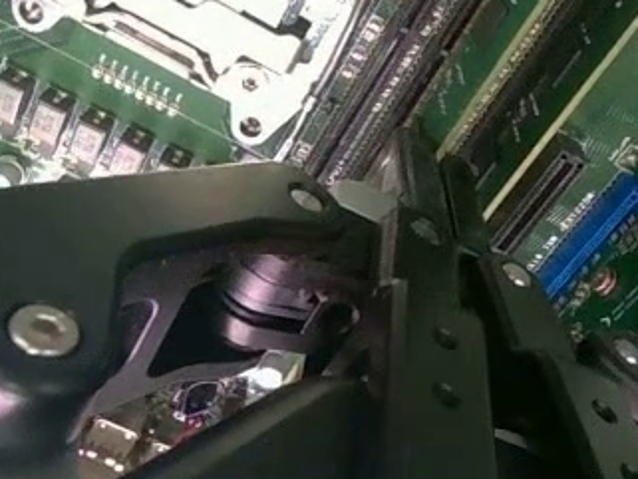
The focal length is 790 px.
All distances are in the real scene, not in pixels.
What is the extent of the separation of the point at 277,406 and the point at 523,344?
0.042 meters

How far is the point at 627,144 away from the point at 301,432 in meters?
0.134

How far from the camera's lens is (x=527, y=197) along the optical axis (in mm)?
186

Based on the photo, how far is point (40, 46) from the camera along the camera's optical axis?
0.187 metres

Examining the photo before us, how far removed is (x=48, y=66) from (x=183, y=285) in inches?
4.33

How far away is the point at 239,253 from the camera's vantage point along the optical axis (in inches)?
4.17

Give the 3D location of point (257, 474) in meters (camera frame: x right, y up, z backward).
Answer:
(-0.006, -0.022, -0.074)

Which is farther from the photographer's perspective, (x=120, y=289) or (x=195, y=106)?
(x=195, y=106)

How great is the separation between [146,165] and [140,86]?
0.84 inches

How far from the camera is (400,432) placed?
0.078 m

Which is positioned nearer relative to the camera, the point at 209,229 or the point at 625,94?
the point at 209,229

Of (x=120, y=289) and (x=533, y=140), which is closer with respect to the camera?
(x=120, y=289)

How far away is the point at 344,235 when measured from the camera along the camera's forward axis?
0.120 meters

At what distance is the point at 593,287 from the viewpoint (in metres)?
0.181

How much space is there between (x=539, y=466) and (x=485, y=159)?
0.323 ft

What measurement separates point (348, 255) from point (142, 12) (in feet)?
0.287

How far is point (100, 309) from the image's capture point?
78mm

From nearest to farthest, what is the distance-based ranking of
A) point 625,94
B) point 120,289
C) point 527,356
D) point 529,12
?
point 120,289, point 527,356, point 529,12, point 625,94

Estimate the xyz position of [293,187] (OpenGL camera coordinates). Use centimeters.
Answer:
(-0.4, 0.8, -11.8)

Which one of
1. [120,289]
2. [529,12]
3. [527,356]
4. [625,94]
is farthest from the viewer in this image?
[625,94]

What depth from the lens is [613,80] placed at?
0.176 m

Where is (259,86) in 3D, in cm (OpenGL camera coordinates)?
(-1.4, 3.5, -18.2)

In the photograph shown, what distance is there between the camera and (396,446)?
2.99 inches
